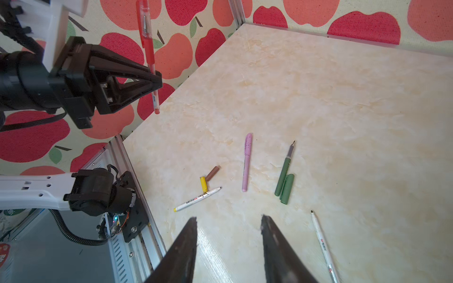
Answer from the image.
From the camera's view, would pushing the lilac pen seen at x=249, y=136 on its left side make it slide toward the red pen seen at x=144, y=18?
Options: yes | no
no
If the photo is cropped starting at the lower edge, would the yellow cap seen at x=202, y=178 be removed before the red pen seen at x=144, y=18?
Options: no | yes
yes
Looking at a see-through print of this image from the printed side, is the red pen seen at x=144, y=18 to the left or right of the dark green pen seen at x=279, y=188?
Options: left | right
left
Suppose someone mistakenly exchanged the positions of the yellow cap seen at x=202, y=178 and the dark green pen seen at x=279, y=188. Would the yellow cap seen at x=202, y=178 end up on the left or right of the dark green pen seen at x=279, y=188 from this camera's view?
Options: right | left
right
